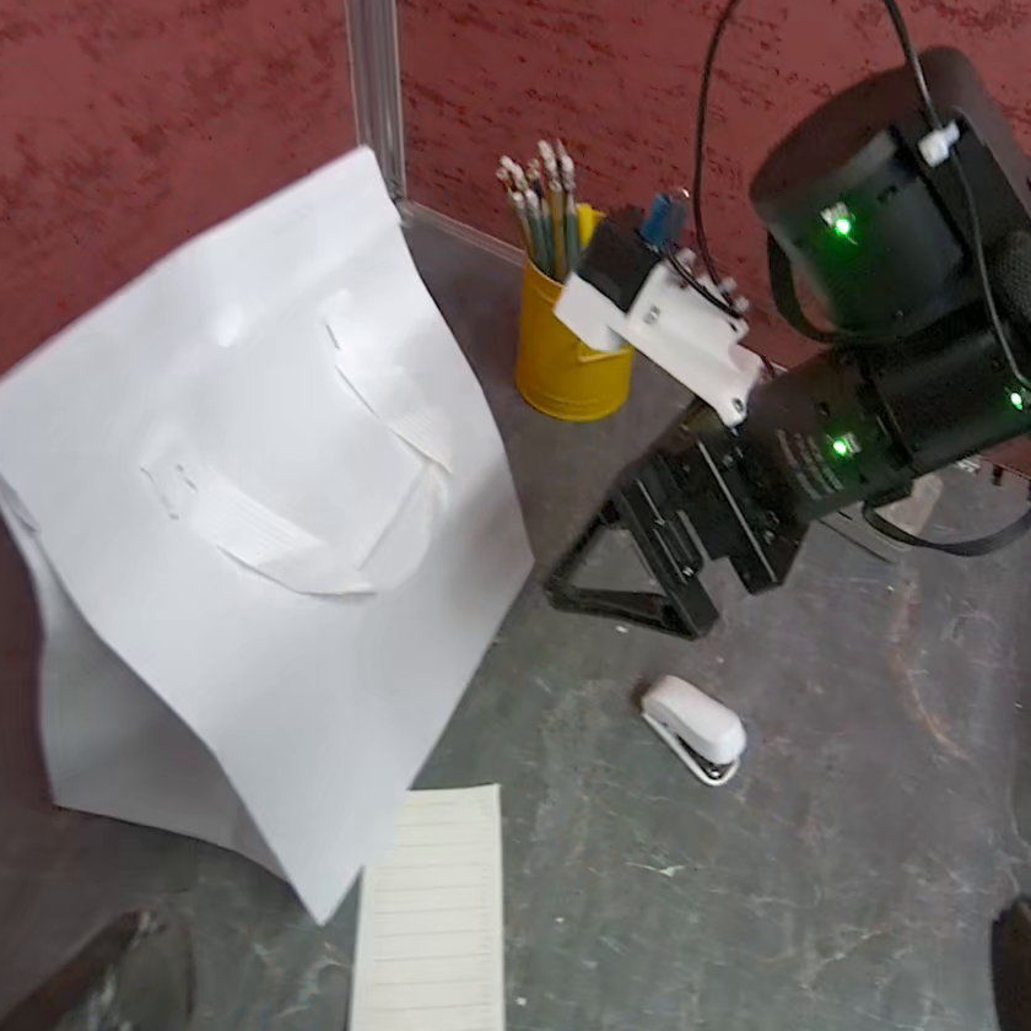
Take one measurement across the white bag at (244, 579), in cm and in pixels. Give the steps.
Actual size ≈ 24.0 cm
Endpoints: (40, 674), (505, 459)
Size in pixels = √((505 − 40)² + (674 − 459)²) = 512 px
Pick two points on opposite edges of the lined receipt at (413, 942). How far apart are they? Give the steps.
Actual size ≈ 7.1 cm
Endpoints: (356, 942), (502, 942)
Size in pixels = 502 − 356 = 146 px
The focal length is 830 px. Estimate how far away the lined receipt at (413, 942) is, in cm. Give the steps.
Depth = focal length × actual size / size in pixels = 830 × 7.1 / 146 = 40.4 cm
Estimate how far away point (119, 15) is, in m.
0.55
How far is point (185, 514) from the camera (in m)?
0.32
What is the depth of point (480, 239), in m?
0.78
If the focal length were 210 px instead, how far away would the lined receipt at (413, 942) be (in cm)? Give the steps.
Depth = focal length × actual size / size in pixels = 210 × 7.1 / 146 = 10.2 cm
